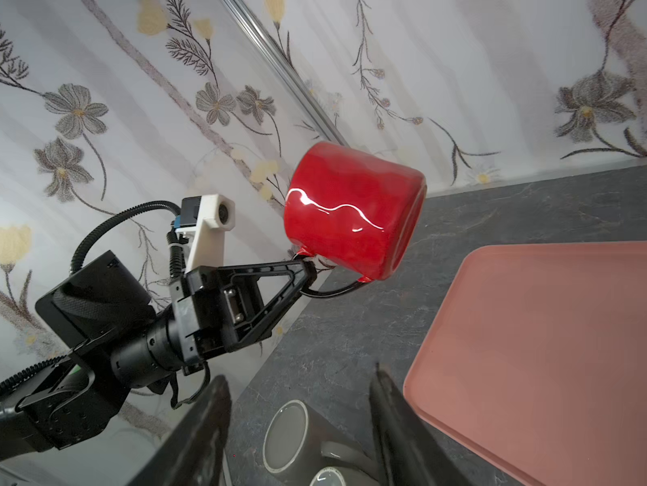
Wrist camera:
Which thirds line could the pink tray located at (542, 377) reach without crossing the centre of the frame: right or left?
Answer:
right
Which side should I shove the pink tray located at (542, 377) from, right or left, so it slides out of the frame across the more distant side edge?
Answer:
right
